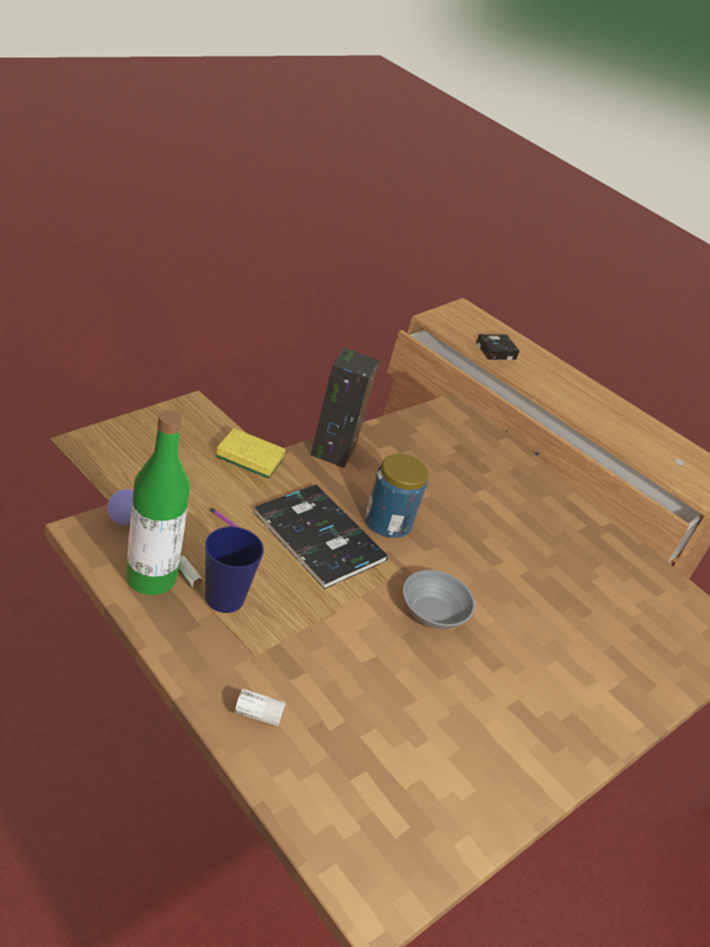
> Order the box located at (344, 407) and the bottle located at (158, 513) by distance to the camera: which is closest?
the bottle
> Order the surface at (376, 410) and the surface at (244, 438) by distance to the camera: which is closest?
the surface at (244, 438)
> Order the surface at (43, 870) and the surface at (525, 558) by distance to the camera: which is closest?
the surface at (525, 558)
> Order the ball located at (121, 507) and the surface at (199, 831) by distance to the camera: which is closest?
the ball located at (121, 507)
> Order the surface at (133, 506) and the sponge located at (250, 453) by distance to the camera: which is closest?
the surface at (133, 506)
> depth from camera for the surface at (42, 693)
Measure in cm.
219cm
